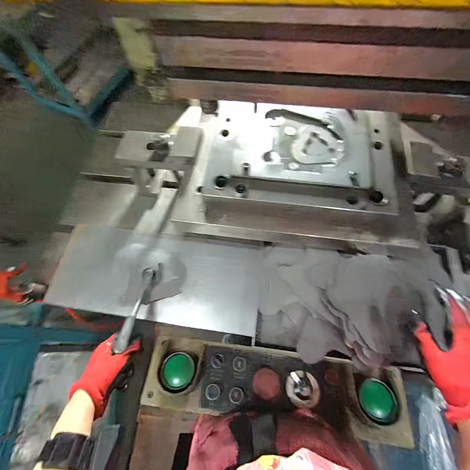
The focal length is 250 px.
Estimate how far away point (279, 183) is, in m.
0.432
